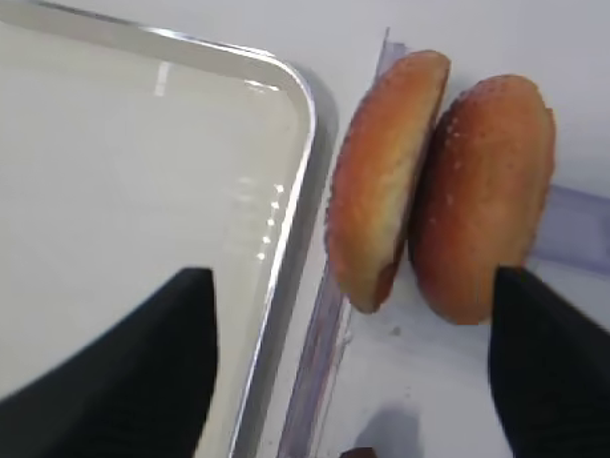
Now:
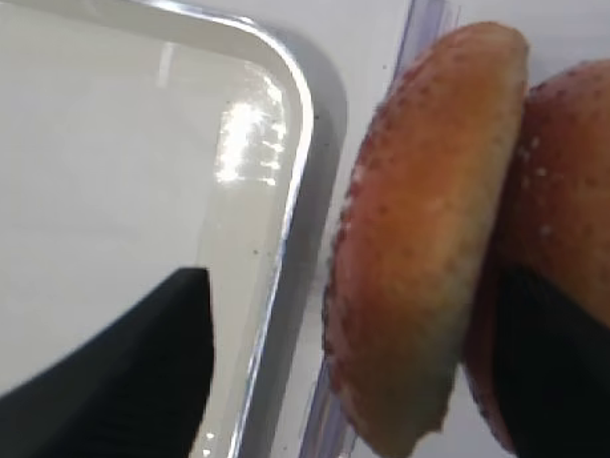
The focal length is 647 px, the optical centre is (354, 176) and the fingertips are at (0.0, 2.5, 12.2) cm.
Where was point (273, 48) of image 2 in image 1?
[285, 71]
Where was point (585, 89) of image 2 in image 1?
[484, 89]
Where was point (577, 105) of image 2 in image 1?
[478, 97]
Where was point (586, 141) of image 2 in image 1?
[482, 115]
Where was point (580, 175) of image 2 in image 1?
[476, 132]
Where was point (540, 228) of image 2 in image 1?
[454, 163]
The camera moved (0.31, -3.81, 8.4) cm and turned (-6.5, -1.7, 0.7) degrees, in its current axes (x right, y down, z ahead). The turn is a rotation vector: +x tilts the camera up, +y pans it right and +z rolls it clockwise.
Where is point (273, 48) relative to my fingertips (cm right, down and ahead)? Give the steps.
In image 1: (285, 71)
Lens distortion: small
Corrected for the turn = (285, 71) rotated by (6.5, 1.7, -0.7) degrees = (301, -5)
Shift in y = -5 - 48 = -53 px
Pixels from centre = -5 - 176 = -181 px
Depth = (focal length * move down - pixels from centre * move ahead) / shift = (647 * (-3.81) - (-181) * 8.4) / (-53) = (-2465.07 - (-1520.4)) / (-53) = -944.67 / (-53) = 17.8 cm
Right of the camera = (x - centre x) * depth / focal length = (273 - 354) * 17.8 / 647 = -2.2 cm
Down from the camera = (y - centre y) * depth / focal length = (48 - 176) * 17.8 / 647 = -3.5 cm
From the fingertips = (right, down, depth) - fingertips = (-2.2, -3.5, 17.8) - (0.0, 2.5, 12.2) = (-2.2, -6.0, 5.6) cm
Would closing now pinch that exact spot? no
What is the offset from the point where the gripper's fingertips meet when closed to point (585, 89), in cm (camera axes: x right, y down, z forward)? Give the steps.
In image 1: (484, 89)
Lens distortion: small
Corrected for the turn = (484, 89) rotated by (6.5, 1.7, -0.7) degrees = (506, 10)
Shift in x = 506 - 585 = -79 px
Pixels from centre = 506 - 354 = 152 px
Depth = (focal length * move right - pixels from centre * move ahead) / shift = (647 * 0.31 - 152 * 8.4) / (-79) = (200.57 - 1276.8) / (-79) = -1076.23 / (-79) = 13.6 cm
Right of the camera = (x - centre x) * depth / focal length = (585 - 354) * 13.6 / 647 = 4.9 cm
Down from the camera = (y - centre y) * depth / focal length = (89 - 176) * 13.6 / 647 = -1.8 cm
From the fingertips = (right, down, depth) - fingertips = (4.9, -1.8, 13.6) - (0.0, 2.5, 12.2) = (4.9, -4.3, 1.4) cm
Would closing now pinch that exact spot? no
